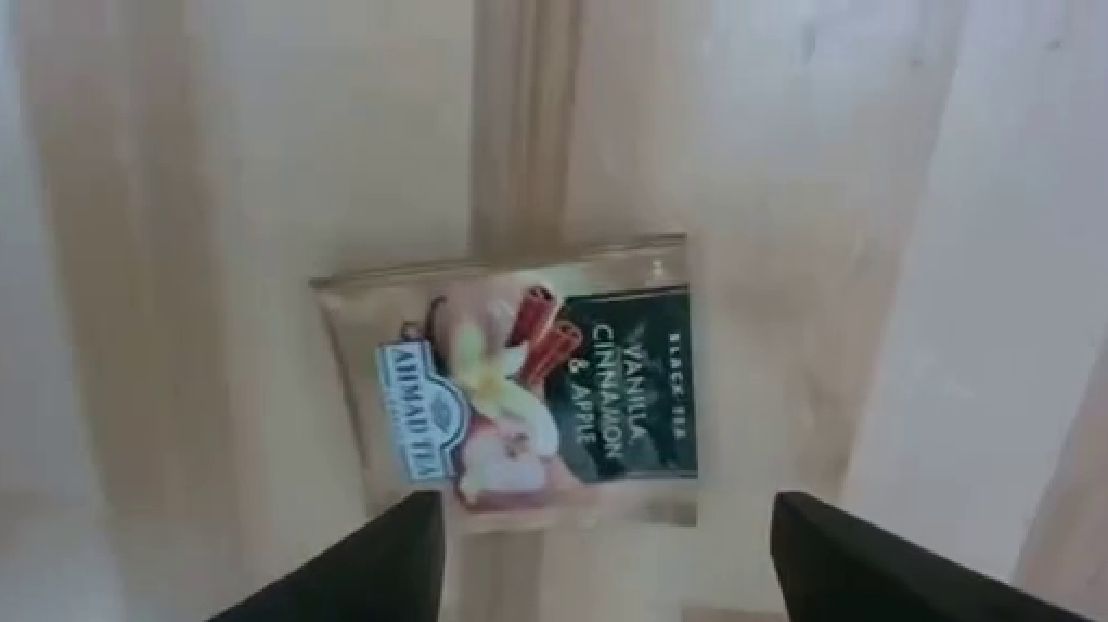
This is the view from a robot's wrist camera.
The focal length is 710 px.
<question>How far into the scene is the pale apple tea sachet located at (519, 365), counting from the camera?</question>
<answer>0.147m</answer>
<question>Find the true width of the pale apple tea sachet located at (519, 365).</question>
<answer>0.075m</answer>
